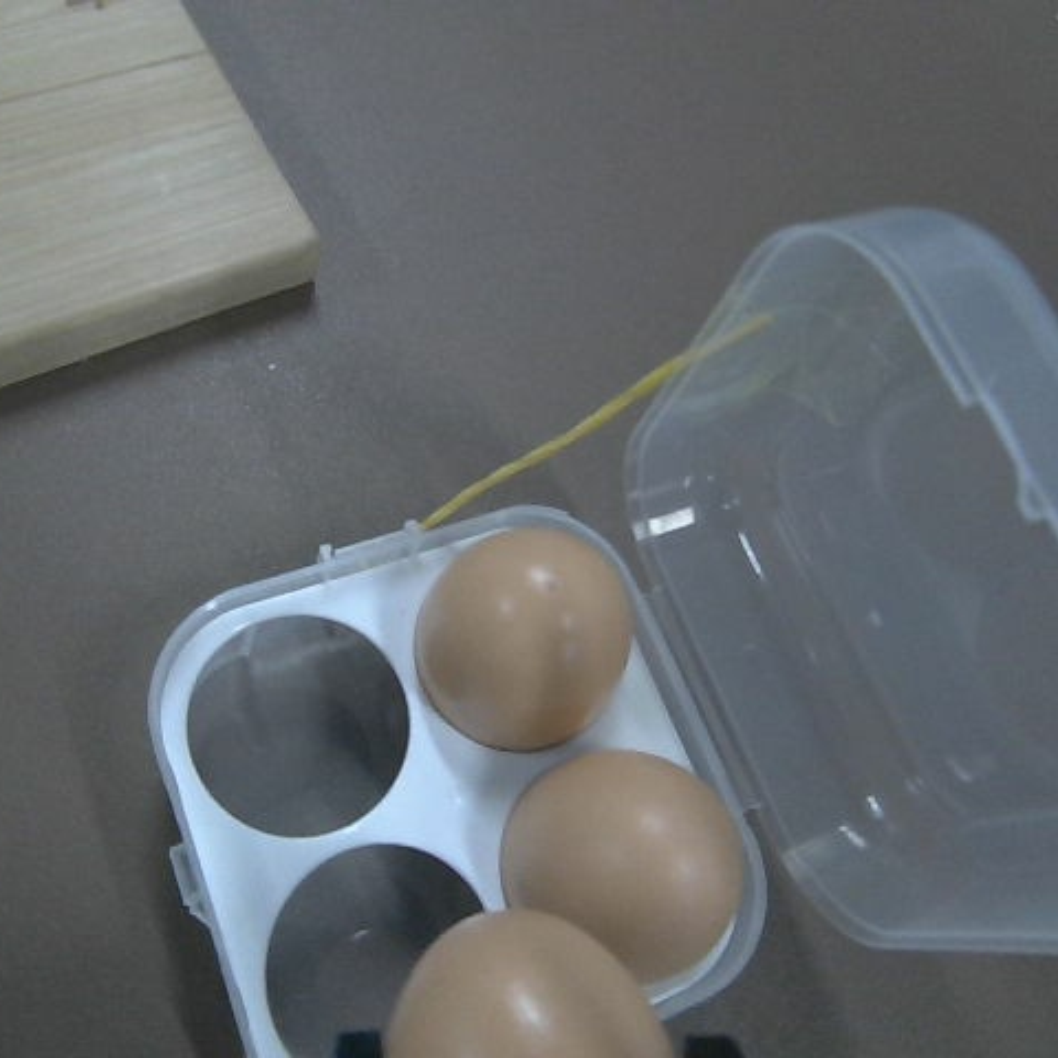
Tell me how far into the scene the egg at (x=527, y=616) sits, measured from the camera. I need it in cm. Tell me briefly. Maybe 18.6cm.
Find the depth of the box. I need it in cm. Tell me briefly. I'd estimate 18.1cm.
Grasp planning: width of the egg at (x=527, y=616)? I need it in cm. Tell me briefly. Close to 3.9cm.
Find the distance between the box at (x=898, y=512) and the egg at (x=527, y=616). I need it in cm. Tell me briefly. Close to 6.8cm.
